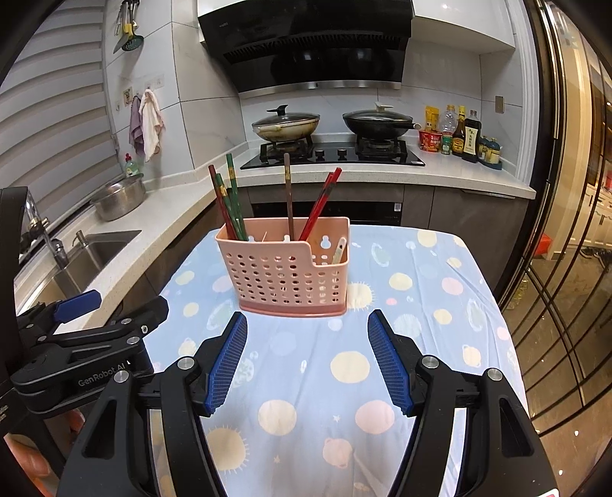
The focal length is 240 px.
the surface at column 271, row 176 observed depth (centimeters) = 82.2
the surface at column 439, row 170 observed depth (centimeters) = 75.9
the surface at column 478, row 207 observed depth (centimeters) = 75.2
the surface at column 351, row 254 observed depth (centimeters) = 49.3
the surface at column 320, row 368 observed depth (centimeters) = 30.1
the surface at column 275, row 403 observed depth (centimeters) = 26.2
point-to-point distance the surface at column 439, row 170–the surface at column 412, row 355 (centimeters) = 89.6
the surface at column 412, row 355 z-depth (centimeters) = 8.2
